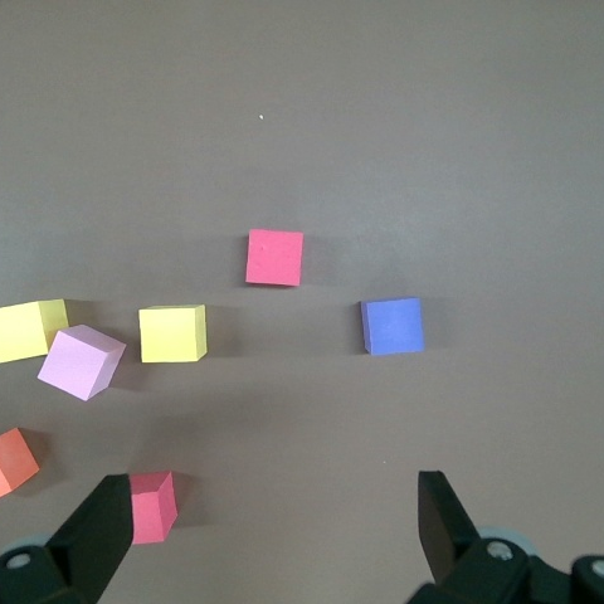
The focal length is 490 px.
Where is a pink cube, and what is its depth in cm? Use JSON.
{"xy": [155, 510], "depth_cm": 55.2}
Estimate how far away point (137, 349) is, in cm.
60.2
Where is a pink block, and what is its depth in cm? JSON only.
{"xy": [82, 359], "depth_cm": 53.8}
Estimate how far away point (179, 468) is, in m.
0.61
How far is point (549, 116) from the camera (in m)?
0.59
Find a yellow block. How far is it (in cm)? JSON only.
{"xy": [171, 330], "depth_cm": 54.0}
